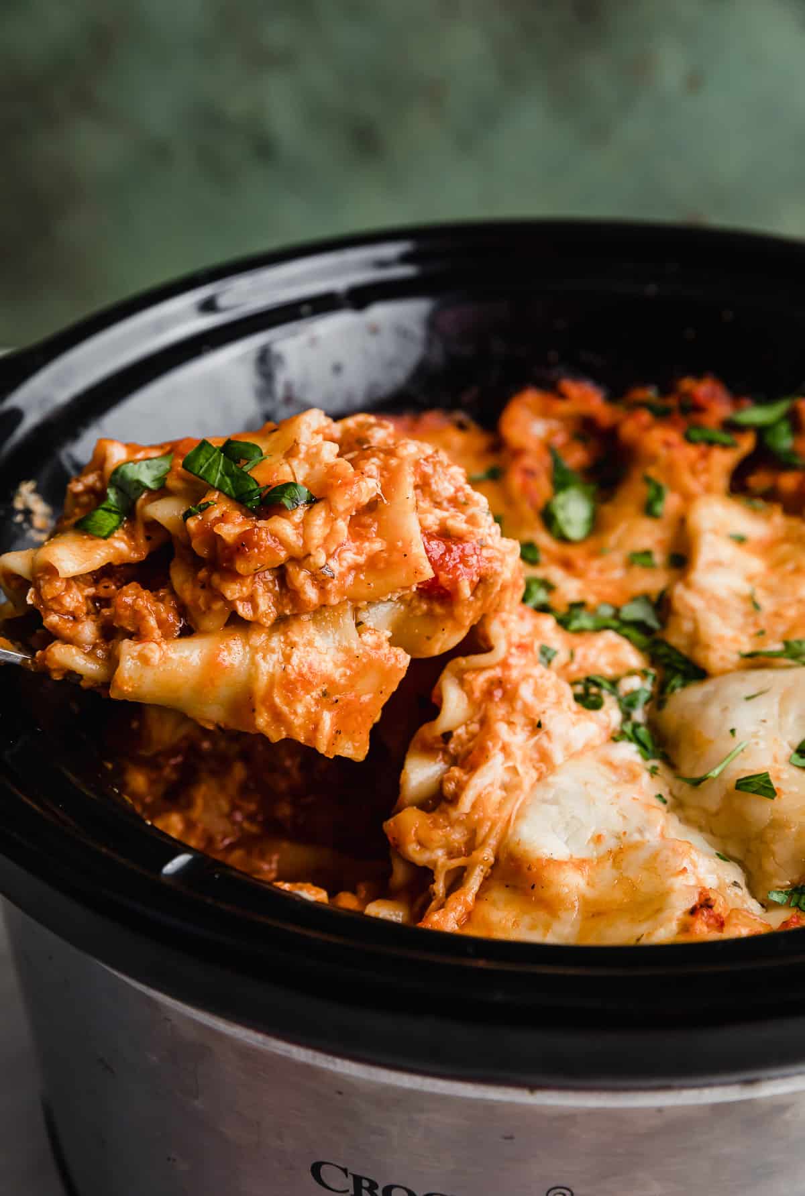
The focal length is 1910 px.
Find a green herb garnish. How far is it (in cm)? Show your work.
Location: (125, 494)
Edges: (86, 531), (169, 452)
Size in the image = sqrt((169 - 86)^2 + (531 - 452)^2) = 115 px
Real size: about 2.9 cm
Distance = focal length * real size / size in the image = 1910 * 2.9 / 115 = 48.2 cm
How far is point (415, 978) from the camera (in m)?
0.409
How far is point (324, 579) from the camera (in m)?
0.469
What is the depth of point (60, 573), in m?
0.473
